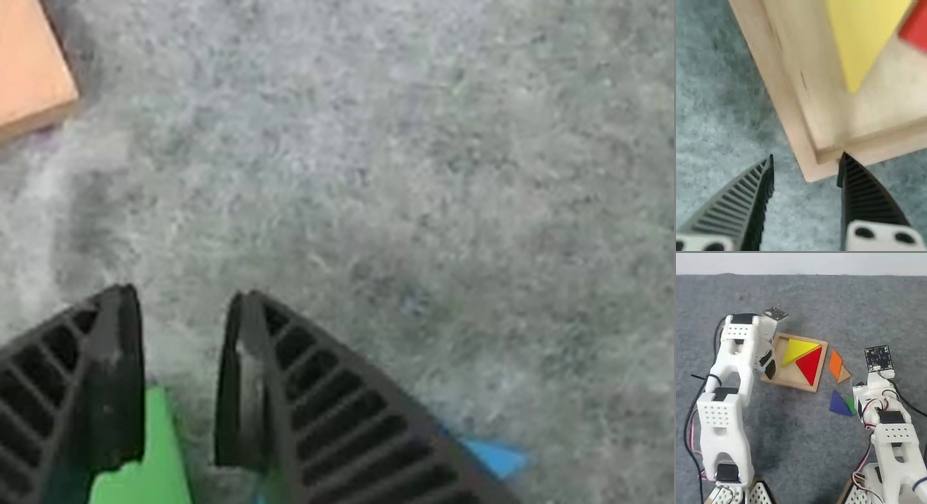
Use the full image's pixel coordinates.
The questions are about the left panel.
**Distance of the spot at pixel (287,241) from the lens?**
I'd say 0.179 meters.

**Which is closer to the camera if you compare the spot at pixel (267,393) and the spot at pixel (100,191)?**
The spot at pixel (267,393).

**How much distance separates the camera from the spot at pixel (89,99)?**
About 0.177 meters.

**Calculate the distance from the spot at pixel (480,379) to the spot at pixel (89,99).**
My estimate is 0.074 meters.

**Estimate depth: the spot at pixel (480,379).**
0.180 meters from the camera.

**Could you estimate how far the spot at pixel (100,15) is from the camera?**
That's 0.180 meters.

